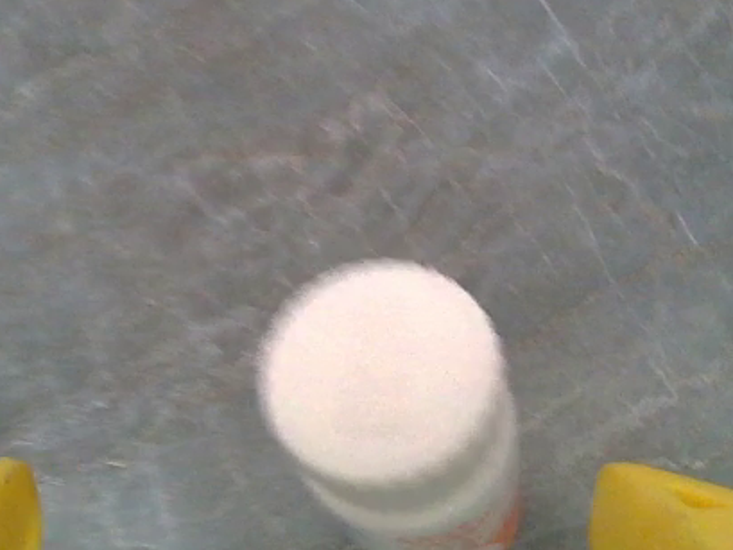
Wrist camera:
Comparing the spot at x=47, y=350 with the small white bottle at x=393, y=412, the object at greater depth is the spot at x=47, y=350.
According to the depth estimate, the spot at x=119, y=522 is 203 mm from the camera.
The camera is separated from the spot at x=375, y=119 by 235 mm.
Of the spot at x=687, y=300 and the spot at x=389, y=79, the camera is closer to the spot at x=687, y=300.
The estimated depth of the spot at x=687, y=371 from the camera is 191 mm.
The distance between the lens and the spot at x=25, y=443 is 217 mm.
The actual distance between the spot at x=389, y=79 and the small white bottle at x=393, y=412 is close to 154 mm.
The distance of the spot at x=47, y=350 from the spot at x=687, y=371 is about 193 mm.
